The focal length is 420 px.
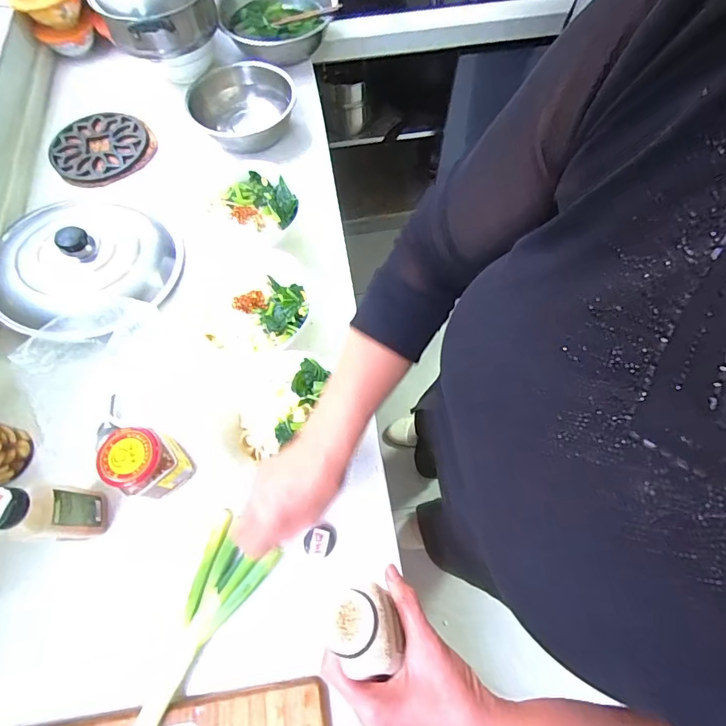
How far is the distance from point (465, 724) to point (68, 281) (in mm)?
767

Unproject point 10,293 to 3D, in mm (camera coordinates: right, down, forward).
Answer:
(-543, -107, 640)

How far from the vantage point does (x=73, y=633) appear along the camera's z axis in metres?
0.73

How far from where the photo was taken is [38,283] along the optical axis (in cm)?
65.1

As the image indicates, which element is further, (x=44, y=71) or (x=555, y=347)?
(x=44, y=71)

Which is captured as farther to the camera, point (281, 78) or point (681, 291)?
point (281, 78)

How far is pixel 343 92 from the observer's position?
1.22 meters

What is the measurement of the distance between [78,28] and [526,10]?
102.7 cm

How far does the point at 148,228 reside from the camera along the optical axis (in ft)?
2.43

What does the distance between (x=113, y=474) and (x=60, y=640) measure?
1.766ft

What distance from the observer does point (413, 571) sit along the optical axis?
121.7 cm

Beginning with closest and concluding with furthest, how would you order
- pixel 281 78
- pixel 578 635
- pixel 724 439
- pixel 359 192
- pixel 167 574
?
pixel 724 439, pixel 578 635, pixel 167 574, pixel 281 78, pixel 359 192

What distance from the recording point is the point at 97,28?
0.89 m

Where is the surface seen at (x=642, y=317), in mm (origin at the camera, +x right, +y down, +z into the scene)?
(118, -19, 175)

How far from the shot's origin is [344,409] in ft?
1.28

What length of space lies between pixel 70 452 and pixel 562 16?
1381 mm

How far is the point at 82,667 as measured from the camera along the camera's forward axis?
0.65m

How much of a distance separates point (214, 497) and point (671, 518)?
52.3 centimetres

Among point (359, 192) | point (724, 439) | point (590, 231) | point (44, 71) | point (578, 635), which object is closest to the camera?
point (724, 439)

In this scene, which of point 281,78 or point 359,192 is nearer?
point 281,78

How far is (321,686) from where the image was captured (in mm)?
472

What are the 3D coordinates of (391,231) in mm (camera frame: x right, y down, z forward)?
(117, -542, 1721)

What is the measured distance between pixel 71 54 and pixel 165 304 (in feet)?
2.37
